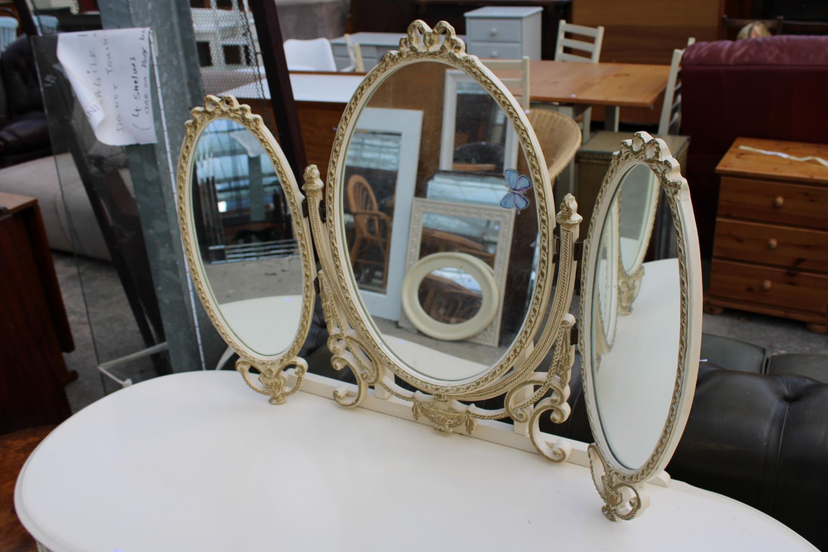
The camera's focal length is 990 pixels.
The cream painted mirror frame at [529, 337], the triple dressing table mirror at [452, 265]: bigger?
triple dressing table mirror
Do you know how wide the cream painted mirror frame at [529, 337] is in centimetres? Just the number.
39
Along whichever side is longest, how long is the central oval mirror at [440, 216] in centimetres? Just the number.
49
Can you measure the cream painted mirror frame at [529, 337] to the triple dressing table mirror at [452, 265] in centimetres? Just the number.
17
